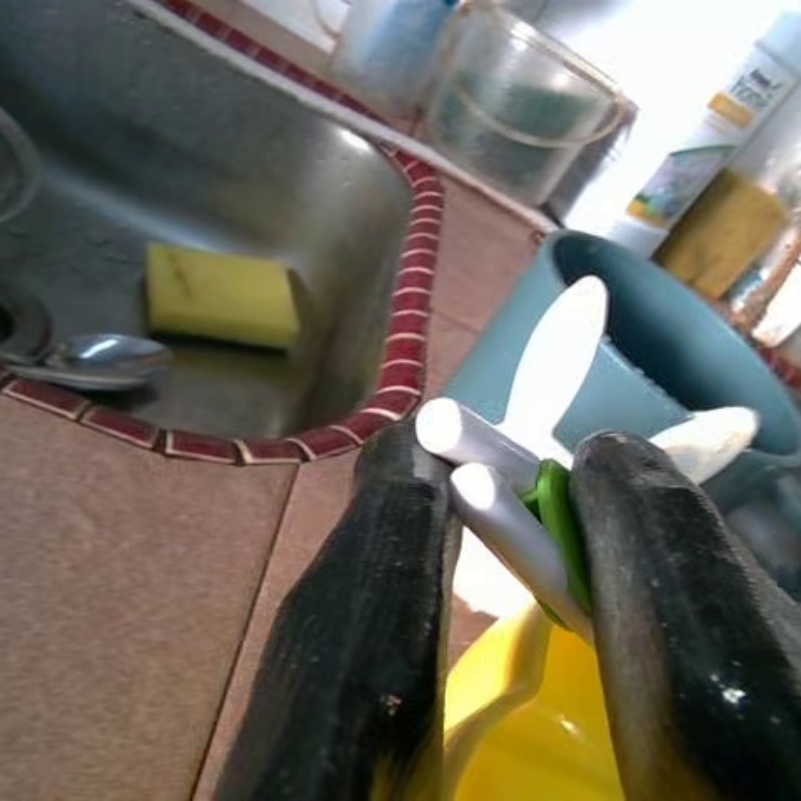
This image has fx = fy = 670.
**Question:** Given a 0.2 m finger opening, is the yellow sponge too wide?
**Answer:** Nope

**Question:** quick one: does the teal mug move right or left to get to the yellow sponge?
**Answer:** Left

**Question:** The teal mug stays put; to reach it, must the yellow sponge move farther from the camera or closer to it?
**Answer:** Closer

